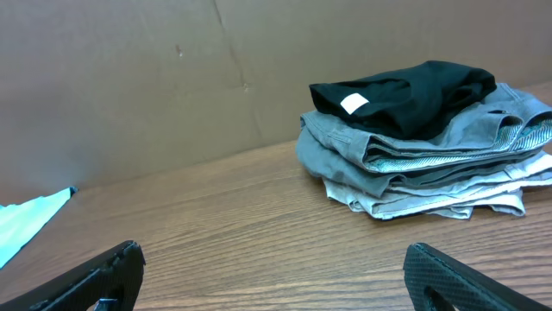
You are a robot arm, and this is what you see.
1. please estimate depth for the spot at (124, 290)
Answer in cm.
8.4 cm
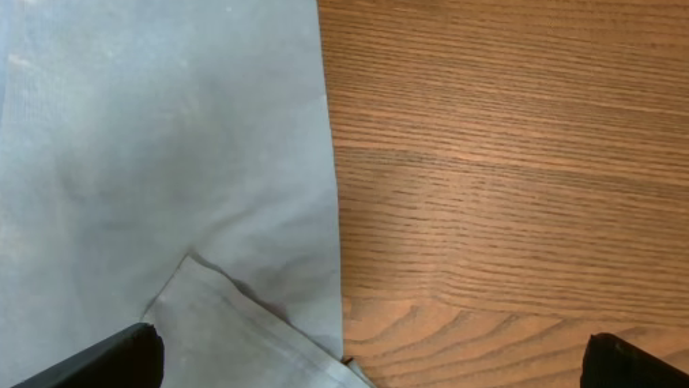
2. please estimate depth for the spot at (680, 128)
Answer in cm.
26.0 cm
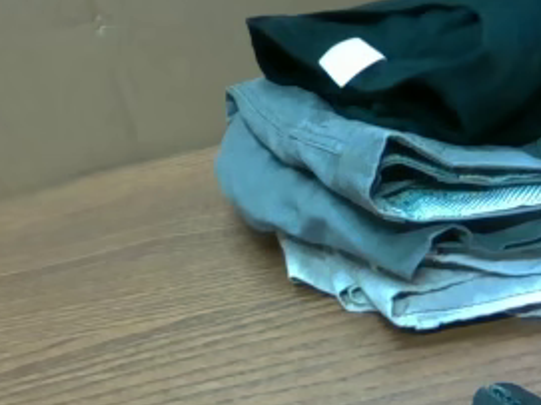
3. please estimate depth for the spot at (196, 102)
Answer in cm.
61.9 cm
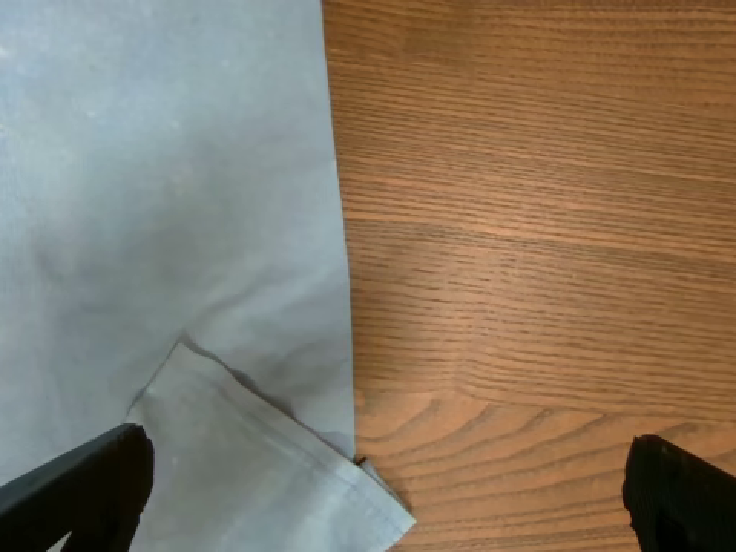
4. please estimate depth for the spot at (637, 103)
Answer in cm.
26.0 cm
